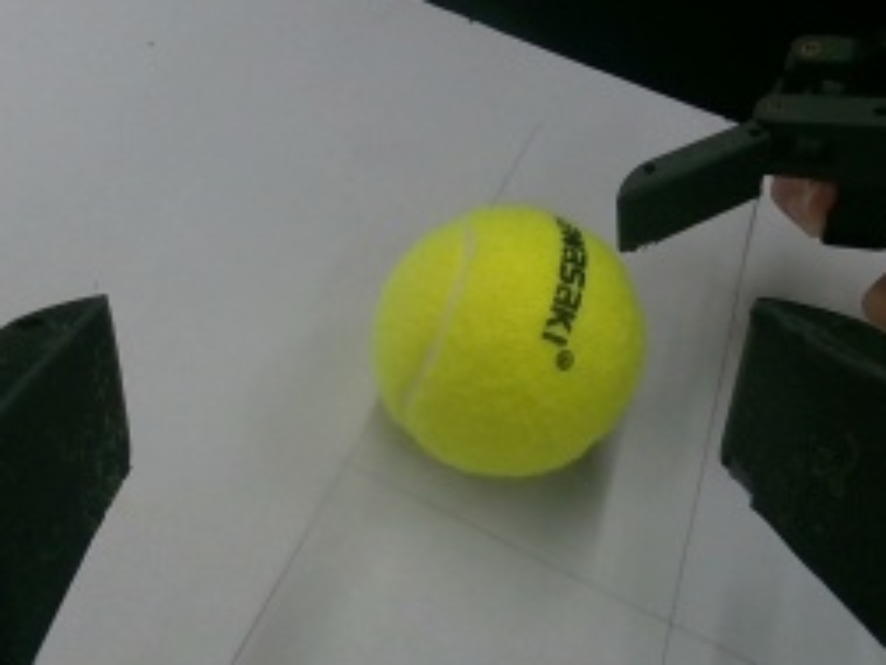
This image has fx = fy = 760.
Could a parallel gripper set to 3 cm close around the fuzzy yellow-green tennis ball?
No.
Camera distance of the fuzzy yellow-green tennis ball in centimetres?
16.1
